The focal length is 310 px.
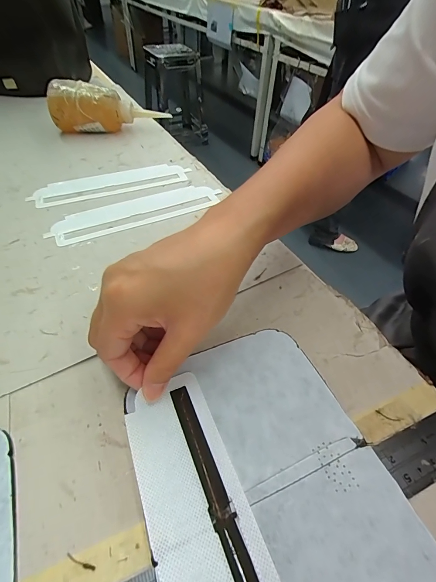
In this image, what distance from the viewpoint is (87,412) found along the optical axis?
0.202 meters

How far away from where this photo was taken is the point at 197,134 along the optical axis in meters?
1.939

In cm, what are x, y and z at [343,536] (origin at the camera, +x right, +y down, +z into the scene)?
(6.5, 12.7, 16.0)

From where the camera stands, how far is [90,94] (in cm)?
44.1

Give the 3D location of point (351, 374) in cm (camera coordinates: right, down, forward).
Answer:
(9.5, 5.9, 22.0)

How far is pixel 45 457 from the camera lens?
0.604 ft

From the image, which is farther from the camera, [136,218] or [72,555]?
[136,218]

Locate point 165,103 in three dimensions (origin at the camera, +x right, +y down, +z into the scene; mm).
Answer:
(-310, -1095, 1812)

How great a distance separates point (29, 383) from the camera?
0.213 metres

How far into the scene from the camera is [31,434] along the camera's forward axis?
19.3 cm

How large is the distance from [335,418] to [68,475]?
0.164m

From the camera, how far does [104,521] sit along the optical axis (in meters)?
0.165

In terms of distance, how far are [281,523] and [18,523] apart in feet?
0.453

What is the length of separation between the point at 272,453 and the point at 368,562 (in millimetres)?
64

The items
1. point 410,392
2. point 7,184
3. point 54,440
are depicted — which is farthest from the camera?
point 7,184

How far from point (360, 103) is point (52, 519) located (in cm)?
35.1

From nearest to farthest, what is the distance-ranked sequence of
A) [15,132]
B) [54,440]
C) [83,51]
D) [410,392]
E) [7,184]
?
[54,440], [410,392], [7,184], [15,132], [83,51]

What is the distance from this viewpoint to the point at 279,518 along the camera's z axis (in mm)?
165

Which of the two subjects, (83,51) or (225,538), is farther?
(83,51)

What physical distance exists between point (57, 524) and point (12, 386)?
9.3 cm

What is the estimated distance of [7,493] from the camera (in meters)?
0.171

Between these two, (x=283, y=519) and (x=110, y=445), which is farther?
(x=110, y=445)

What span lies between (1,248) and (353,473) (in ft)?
1.141
